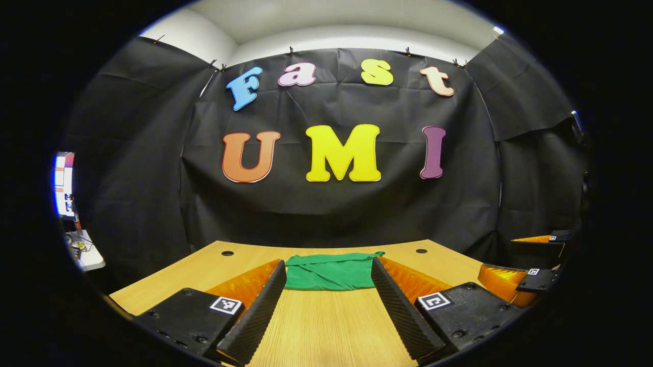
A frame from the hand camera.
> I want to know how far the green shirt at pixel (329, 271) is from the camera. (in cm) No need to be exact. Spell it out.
Forty-seven centimetres
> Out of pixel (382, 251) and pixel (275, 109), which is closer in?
Pixel (382, 251)
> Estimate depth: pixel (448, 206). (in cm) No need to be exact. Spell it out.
Sixty-six centimetres
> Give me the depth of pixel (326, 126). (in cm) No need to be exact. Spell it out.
Sixty-nine centimetres
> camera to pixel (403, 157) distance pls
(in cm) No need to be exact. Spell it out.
Sixty-five centimetres
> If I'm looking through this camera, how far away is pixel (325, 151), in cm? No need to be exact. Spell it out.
Sixty-nine centimetres
